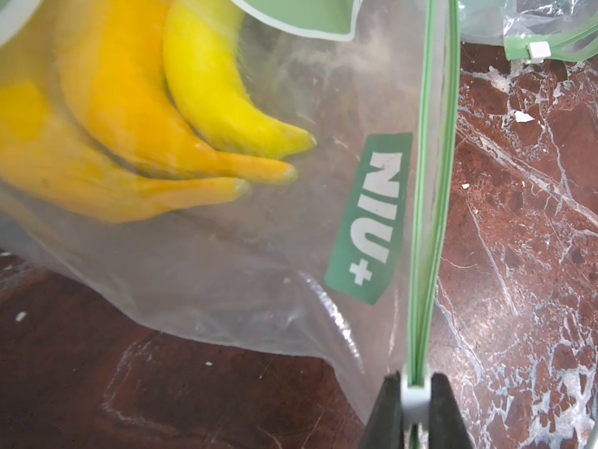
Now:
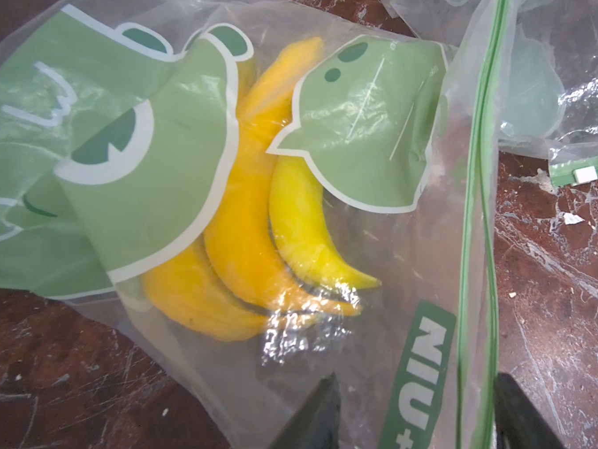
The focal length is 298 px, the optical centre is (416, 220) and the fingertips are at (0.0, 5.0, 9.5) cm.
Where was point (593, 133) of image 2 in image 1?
[546, 13]
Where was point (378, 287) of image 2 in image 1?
[312, 148]
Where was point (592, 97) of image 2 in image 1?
out of view
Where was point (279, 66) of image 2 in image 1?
out of view
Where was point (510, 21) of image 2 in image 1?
out of view
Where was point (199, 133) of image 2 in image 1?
out of view
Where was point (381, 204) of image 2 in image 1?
[309, 27]
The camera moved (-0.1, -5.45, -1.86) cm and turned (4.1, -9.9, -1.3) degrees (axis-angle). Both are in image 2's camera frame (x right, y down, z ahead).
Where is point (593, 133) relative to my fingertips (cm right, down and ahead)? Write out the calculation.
Same point in image 1: (546, 13)
Lens distortion: small
Without the rotation = (546, 13) rotated by (-4.1, 9.9, 1.3) degrees = (610, 29)
Disparity in y = 29 - 133 = -104 px
Pixels from centre = 29 - 220 = -191 px
Depth = (focal length * move down - pixels from centre * move ahead) / disparity = (298 * (-5.45) - (-191) * (-1.86)) / (-104) = (-1624.1 - 355.26) / (-104) = -1979.36 / (-104) = 19.0 cm
Right of the camera: about 11.3 cm
Down from the camera: about -5.2 cm
From the fingertips = (right, down, depth) - fingertips = (11.3, -5.2, 19.0) - (0.0, 5.0, 9.5) = (11.3, -10.2, 9.5) cm
Would closing now pinch that exact spot? no
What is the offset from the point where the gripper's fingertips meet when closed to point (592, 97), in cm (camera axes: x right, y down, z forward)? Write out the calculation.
Same point in image 1: out of view, so can't triangulate
Depth: about 19.7 cm
Right of the camera: about 11.6 cm
Down from the camera: about -7.6 cm
From the fingertips = (right, down, depth) - fingertips = (11.6, -7.6, 19.7) - (0.0, 5.0, 9.5) = (11.6, -12.6, 10.2) cm
Would closing now pinch that exact spot? no
